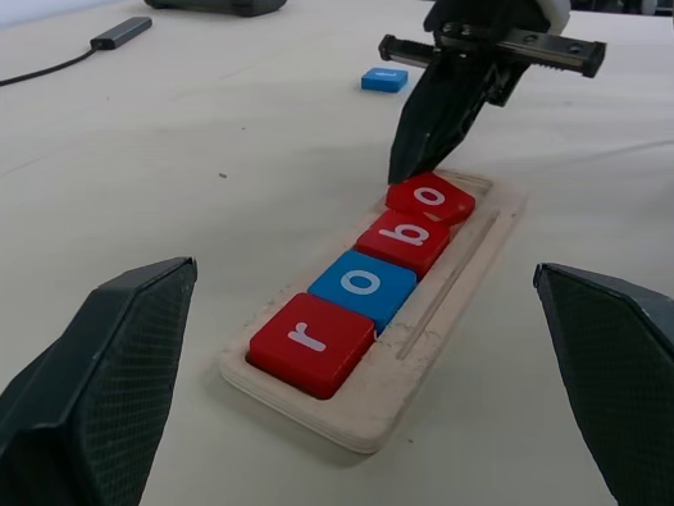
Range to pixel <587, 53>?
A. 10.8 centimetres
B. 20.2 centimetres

B

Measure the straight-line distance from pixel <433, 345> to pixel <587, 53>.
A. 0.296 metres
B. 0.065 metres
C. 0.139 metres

C

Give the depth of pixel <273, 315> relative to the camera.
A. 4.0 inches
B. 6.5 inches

B

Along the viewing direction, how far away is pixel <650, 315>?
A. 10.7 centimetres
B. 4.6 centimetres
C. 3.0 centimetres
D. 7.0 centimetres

D

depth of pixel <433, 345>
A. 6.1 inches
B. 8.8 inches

A

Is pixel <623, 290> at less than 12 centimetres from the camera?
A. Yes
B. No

A

